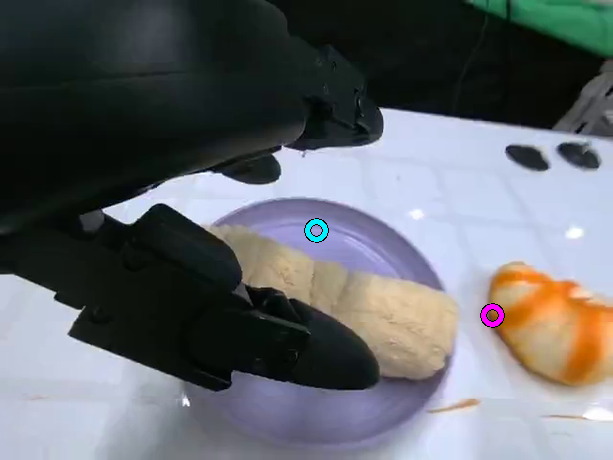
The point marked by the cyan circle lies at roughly 35 centimeters from the camera.
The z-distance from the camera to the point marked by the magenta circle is 32 centimeters.
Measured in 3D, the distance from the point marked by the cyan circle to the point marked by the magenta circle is 17 centimeters.
